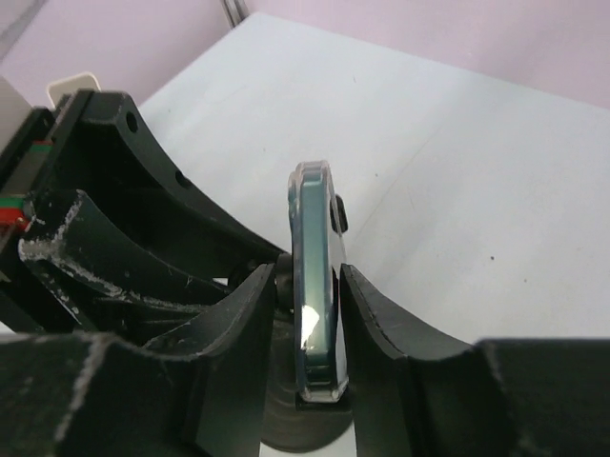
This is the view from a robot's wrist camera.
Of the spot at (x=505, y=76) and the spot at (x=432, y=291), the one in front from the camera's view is the spot at (x=432, y=291).
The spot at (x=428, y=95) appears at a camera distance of nineteen inches.
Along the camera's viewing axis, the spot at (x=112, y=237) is five inches out.
